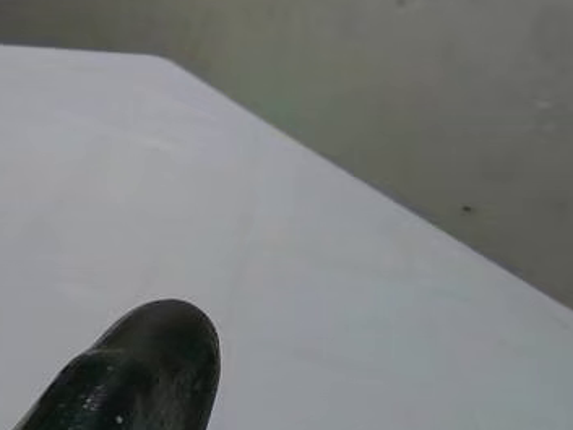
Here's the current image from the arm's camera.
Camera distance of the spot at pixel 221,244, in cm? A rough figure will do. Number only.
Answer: 40
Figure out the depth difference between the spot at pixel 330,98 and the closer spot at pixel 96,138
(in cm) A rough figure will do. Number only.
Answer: 36
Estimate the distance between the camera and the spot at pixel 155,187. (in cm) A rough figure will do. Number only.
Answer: 46
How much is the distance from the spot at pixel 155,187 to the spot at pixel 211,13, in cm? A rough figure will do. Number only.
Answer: 62
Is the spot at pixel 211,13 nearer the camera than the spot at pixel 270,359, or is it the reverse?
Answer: spot at pixel 270,359
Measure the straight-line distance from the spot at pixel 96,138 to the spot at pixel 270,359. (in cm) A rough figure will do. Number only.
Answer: 29
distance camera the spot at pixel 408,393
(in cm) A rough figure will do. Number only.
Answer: 30
